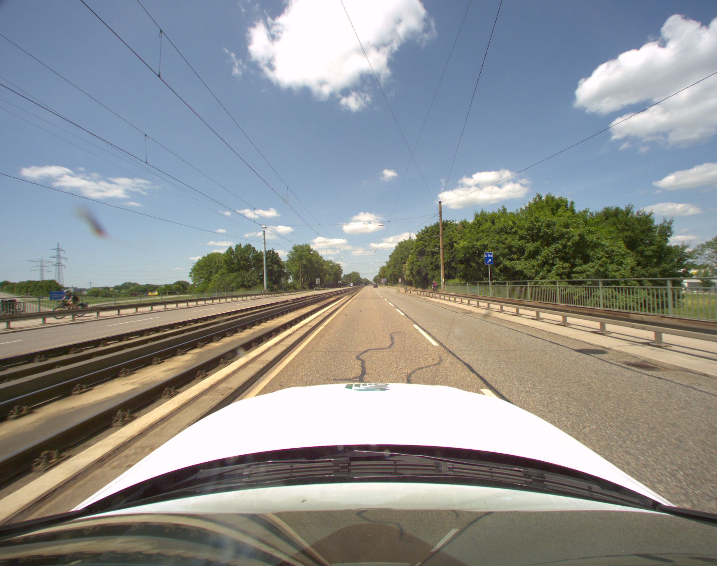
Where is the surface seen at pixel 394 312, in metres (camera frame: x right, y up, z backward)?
(1.54, -1.54, -13.24)

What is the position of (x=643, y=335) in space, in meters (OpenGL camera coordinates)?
(6.76, -1.29, -6.47)

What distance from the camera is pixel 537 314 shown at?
1086 centimetres

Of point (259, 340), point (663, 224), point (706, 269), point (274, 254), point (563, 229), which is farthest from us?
point (706, 269)

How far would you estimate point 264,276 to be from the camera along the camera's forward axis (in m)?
63.8

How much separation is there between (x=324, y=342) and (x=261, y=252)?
5412cm

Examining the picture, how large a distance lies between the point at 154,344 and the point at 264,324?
14.5 ft

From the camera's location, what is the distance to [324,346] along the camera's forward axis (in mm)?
6590

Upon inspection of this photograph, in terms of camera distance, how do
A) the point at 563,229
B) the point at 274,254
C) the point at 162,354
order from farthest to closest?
the point at 274,254 > the point at 563,229 > the point at 162,354

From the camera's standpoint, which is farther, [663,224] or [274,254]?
[274,254]

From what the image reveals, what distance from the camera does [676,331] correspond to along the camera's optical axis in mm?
5049

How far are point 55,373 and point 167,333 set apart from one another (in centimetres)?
497

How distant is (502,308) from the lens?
43.8 feet

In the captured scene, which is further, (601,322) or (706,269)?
(706,269)

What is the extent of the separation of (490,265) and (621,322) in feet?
57.1

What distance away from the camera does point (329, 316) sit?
12.1 meters

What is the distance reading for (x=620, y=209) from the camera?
119 feet

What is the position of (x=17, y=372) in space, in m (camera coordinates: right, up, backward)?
(-5.86, -1.52, -4.54)

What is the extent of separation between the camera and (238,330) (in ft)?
29.1

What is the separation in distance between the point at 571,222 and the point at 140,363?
79.6ft

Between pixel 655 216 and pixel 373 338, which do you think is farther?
pixel 655 216

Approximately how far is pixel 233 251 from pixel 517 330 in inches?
2222

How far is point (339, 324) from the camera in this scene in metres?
9.80
